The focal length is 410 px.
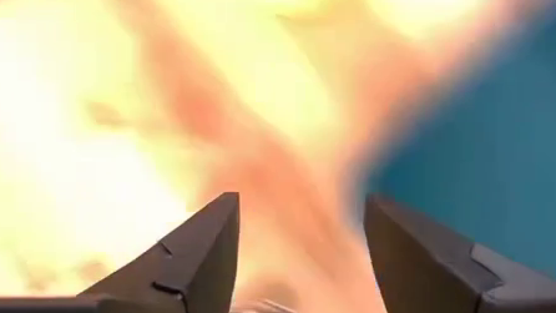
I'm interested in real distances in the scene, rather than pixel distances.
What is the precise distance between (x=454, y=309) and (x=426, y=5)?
6.34 inches

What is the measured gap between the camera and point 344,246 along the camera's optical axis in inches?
7.61

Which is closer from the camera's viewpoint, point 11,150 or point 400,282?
point 400,282

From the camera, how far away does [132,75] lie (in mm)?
200

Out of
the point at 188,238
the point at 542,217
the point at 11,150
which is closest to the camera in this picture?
the point at 188,238

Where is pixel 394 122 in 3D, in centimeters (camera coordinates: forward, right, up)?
(19.1, 5.5, 1.6)

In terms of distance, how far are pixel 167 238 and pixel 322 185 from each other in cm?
12.4

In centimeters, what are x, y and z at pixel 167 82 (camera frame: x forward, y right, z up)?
(19.8, -5.4, 3.6)

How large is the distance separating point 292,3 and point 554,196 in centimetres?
15.0

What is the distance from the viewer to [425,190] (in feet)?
0.615

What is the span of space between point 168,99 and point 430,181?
130 mm

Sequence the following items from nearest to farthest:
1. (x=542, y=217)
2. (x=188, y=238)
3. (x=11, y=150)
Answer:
(x=188, y=238) < (x=542, y=217) < (x=11, y=150)

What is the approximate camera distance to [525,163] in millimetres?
184

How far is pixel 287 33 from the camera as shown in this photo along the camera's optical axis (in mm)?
194

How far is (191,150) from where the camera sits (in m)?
0.198

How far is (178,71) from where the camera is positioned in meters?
0.198

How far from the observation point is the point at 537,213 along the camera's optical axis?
0.604ft

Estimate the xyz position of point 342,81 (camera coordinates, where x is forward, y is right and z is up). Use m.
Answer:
(0.193, 0.030, 0.036)

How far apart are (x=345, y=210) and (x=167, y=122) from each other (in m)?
0.096

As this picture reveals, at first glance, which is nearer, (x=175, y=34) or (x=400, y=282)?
(x=400, y=282)

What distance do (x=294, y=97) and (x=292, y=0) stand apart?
47 mm

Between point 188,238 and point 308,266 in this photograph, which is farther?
point 308,266

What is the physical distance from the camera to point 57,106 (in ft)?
0.663
